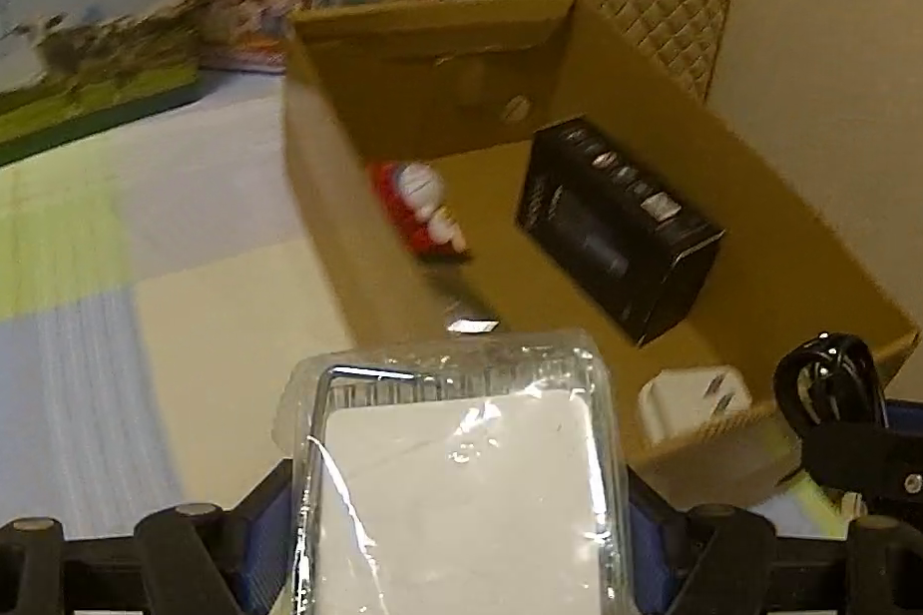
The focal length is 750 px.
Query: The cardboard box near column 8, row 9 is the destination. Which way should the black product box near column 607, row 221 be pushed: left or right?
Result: Left
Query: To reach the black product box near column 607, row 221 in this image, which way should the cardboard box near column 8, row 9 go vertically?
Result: Down
